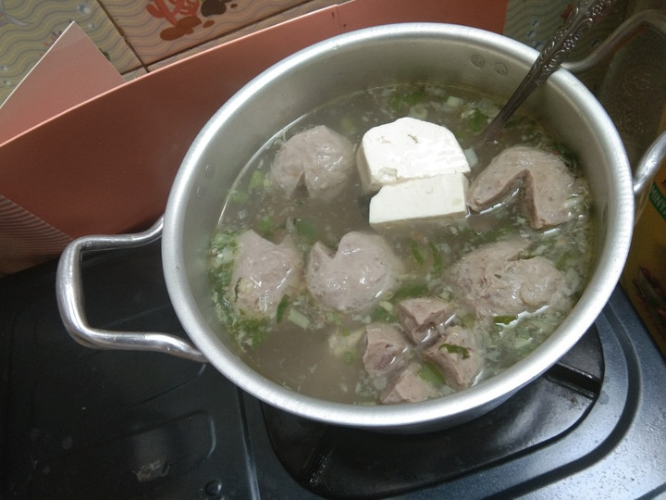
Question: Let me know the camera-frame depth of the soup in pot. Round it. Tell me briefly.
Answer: Around 43 centimetres.

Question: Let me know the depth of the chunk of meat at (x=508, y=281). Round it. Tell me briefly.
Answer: Around 39 centimetres.

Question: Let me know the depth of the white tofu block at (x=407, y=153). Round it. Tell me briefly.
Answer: Around 44 centimetres.

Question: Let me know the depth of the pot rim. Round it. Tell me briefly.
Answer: Around 33 centimetres.

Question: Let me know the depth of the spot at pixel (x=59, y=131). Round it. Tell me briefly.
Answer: Around 43 centimetres.

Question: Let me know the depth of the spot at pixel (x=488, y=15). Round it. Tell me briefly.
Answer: Around 47 centimetres.

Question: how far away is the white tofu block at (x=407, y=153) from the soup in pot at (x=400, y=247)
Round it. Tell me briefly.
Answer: About 6 centimetres.

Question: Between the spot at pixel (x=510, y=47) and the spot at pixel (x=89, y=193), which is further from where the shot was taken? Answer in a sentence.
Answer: The spot at pixel (x=89, y=193), it's more distant.

